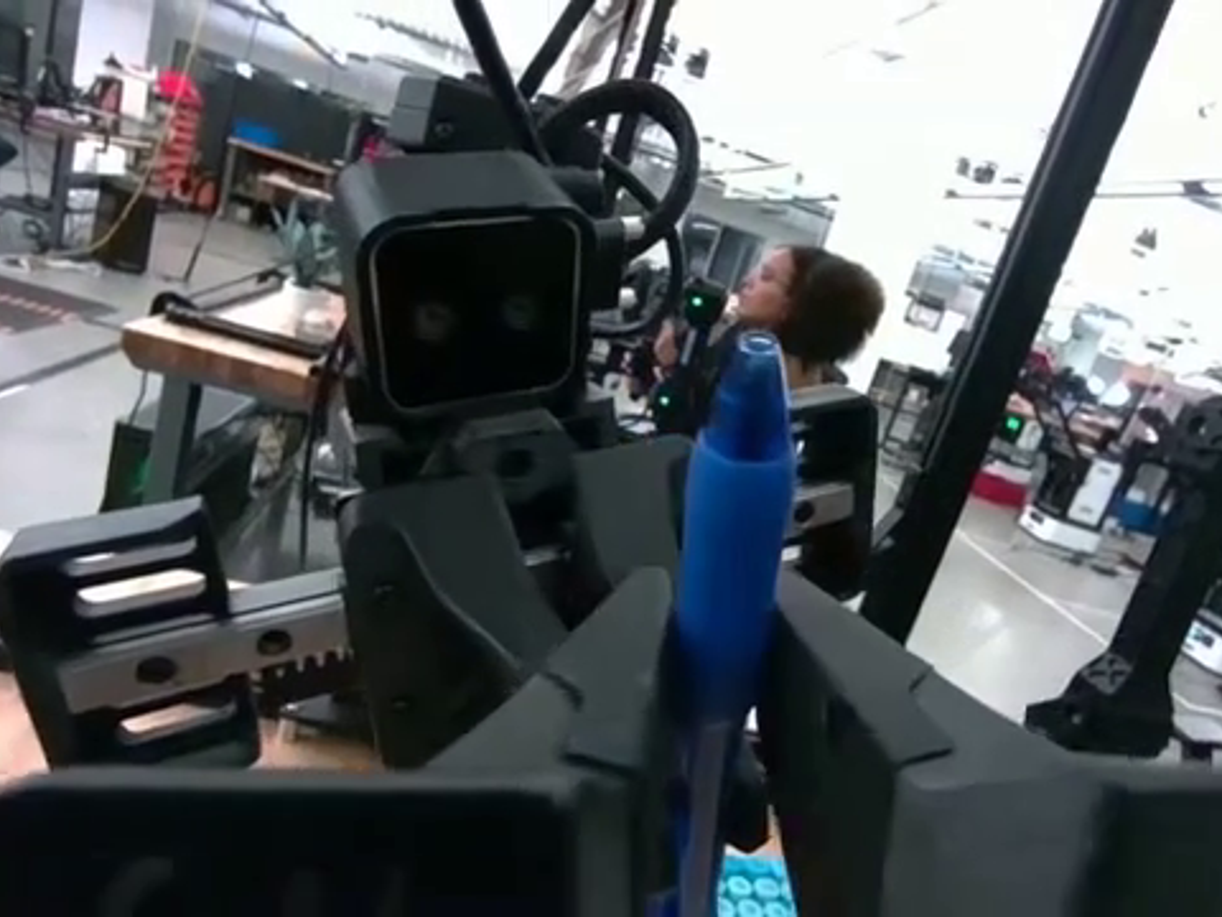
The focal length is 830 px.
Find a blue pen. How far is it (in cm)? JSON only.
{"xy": [744, 462], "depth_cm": 7.8}
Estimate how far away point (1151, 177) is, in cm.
447.3
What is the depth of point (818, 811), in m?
0.08
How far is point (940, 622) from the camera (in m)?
3.79
